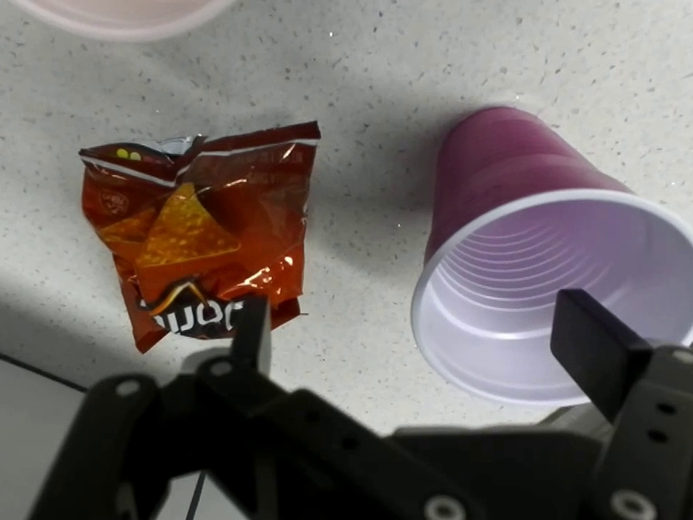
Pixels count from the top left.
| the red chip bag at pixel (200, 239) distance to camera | 24.1 cm |
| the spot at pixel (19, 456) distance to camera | 33.4 cm |
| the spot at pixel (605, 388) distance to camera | 13.8 cm |
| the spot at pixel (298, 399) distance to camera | 9.7 cm |
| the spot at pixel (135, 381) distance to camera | 10.7 cm |
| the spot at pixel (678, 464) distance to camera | 8.1 cm |
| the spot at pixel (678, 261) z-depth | 18.3 cm |
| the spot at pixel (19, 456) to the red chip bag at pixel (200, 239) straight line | 22.2 cm |
